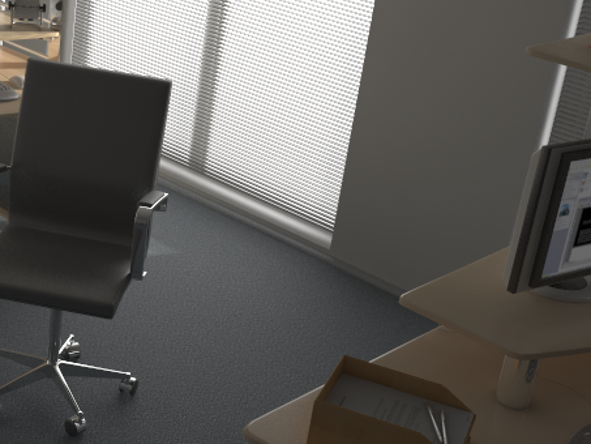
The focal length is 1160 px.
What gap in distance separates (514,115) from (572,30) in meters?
0.37

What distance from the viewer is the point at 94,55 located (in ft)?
19.6

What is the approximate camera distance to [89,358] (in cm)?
408

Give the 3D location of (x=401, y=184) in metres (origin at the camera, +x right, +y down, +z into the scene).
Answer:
(0.43, -0.16, 4.86)

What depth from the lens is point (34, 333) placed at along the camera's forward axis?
13.7 feet

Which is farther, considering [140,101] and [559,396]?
[140,101]

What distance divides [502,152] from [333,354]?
101 cm

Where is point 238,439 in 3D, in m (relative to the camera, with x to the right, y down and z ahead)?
(-0.19, 0.70, 3.78)

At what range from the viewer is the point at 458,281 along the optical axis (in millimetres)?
3006

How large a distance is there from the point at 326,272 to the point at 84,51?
6.31 ft

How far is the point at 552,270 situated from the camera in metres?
2.92

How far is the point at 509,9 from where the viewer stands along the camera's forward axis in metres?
4.39

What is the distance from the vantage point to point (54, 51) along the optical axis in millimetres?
4748

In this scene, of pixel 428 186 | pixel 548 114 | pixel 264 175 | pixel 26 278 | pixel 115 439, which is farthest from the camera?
pixel 264 175

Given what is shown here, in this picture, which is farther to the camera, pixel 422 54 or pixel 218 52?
pixel 218 52

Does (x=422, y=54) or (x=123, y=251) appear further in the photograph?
(x=422, y=54)

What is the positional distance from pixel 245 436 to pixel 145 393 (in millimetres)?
1498

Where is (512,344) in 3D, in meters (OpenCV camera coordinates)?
(0.49, 0.28, 2.73)

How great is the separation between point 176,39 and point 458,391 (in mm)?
3187

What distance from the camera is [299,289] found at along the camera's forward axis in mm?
4875

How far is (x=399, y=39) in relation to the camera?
15.5ft

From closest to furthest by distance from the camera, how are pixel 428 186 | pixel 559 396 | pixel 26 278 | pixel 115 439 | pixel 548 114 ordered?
pixel 559 396
pixel 26 278
pixel 115 439
pixel 548 114
pixel 428 186

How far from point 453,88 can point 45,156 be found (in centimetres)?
171
